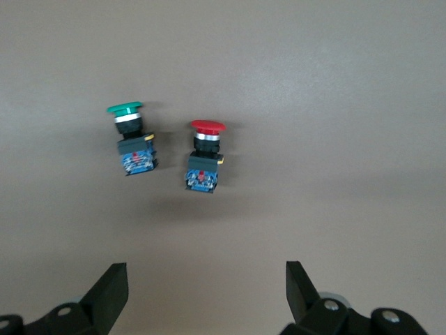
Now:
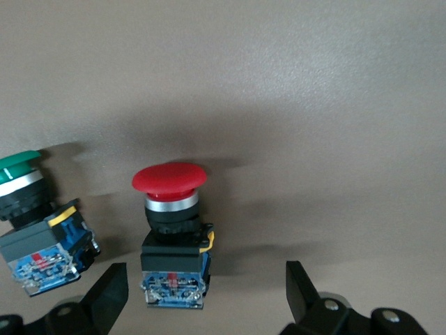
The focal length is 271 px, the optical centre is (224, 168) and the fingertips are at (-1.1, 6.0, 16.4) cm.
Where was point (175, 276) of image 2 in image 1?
[203, 173]
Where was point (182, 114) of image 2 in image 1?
[217, 96]
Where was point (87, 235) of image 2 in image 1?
[155, 152]
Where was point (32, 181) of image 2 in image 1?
[138, 117]
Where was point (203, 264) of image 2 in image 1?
[217, 170]
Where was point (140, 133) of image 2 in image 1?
[193, 103]
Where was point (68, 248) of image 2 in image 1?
[150, 153]
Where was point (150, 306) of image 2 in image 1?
[187, 188]
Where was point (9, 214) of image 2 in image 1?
[127, 130]
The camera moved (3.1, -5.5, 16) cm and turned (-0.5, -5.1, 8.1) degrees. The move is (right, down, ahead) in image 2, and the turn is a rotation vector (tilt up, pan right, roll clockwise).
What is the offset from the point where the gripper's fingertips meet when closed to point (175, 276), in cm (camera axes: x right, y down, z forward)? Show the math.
Match in image 1: (203, 173)
Lens distortion: small
Without the rotation = (203, 173) rotated by (0.5, 5.1, -8.1) degrees = (228, 172)
Parallax in y = 172 − 276 = -104 px
Pixels from centre = 172 − 168 = 4 px
Depth = (focal length × move down − pixels from centre × move ahead) / parallax = (271 × (-5.5) − 4 × 16) / (-104) = (-1490.5 − 64) / (-104) = -1554.5 / (-104) = 14.9 cm
Right of the camera = (x − centre x) × depth / focal length = (175 − 224) × 14.9 / 271 = -2.7 cm
Down from the camera = (y − centre y) × depth / focal length = (276 − 168) × 14.9 / 271 = 5.9 cm
From the fingertips = (right, down, depth) − fingertips = (-2.7, 5.9, 14.9) − (-1.1, 6.0, 16.4) = (-1.6, -0.1, -1.5) cm
Would closing now pinch that exact spot? yes
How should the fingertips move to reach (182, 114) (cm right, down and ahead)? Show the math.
Match in image 1: (217, 96)
Lens distortion: small
Without the rotation = (217, 96) rotated by (0.5, 5.1, -8.1) degrees = (231, 93)
Parallax in x = 231 − 182 = 49 px
Pixels from centre = 231 − 224 = 7 px
Depth = (focal length × move right − pixels from centre × move ahead) / parallax = (271 × 3.1 − 7 × 16) / 49 = (840.1 − 112) / 49 = 728.1 / 49 = 14.9 cm
Right of the camera = (x − centre x) × depth / focal length = (182 − 224) × 14.9 / 271 = -2.3 cm
Down from the camera = (y − centre y) × depth / focal length = (114 − 168) × 14.9 / 271 = -3.0 cm
From the fingertips = (right, down, depth) − fingertips = (-2.3, -3.0, 14.9) − (-1.1, 6.0, 16.4) = (-1.2, -9.0, -1.5) cm
Would closing now pinch that exact spot? no
